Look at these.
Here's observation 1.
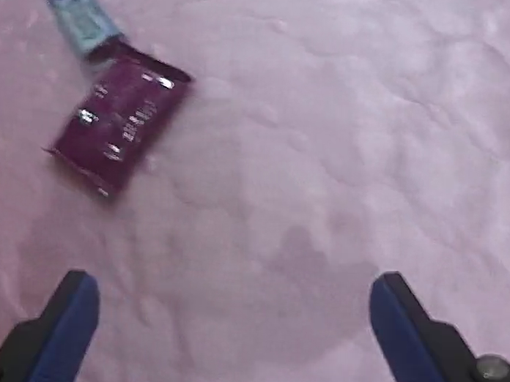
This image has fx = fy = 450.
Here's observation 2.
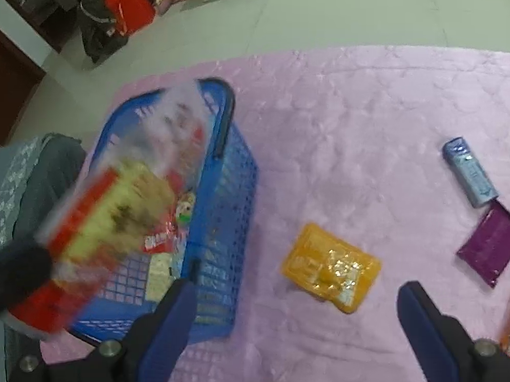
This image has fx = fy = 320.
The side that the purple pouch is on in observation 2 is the right.
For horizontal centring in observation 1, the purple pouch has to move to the right.
